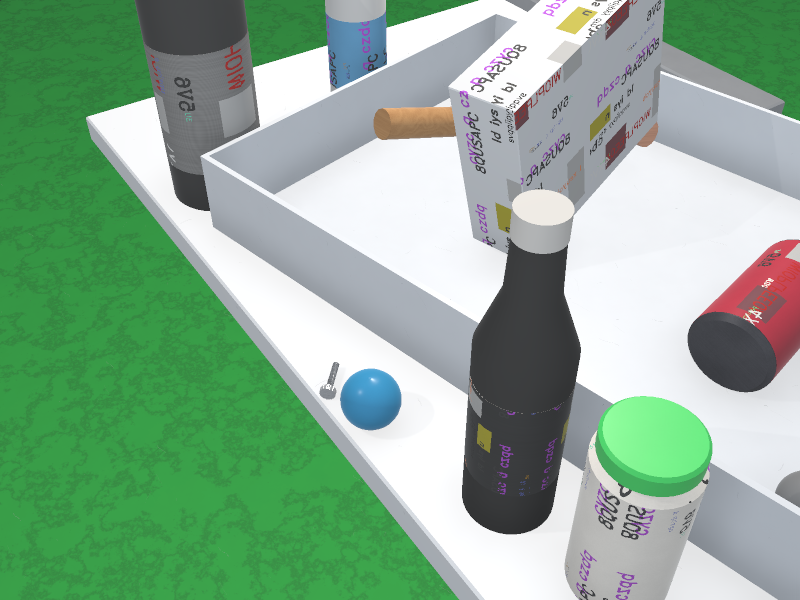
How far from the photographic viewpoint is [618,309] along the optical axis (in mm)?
713

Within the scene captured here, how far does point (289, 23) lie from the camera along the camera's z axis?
3.241 metres

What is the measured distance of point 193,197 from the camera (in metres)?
0.816

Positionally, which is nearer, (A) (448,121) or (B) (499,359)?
(B) (499,359)

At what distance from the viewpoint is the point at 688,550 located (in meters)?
0.550

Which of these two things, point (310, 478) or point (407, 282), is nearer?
point (407, 282)

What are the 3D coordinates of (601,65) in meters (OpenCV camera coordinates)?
(0.153, -0.178, 0.673)

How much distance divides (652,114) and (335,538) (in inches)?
42.04

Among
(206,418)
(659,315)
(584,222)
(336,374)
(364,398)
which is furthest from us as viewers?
(206,418)

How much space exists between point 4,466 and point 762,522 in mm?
1585

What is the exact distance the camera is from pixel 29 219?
7.689ft

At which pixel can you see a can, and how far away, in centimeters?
(752, 323), 60.4 centimeters

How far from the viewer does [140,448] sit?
176.5cm

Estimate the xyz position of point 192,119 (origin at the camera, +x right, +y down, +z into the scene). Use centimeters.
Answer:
(-17.7, -15.4, 75.8)

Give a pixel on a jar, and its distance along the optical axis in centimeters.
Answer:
(637, 500), 44.0 centimeters

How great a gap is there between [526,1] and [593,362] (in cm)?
166.3

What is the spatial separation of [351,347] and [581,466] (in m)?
0.198

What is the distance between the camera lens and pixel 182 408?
1.843 metres

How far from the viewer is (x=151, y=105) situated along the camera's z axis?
0.971m
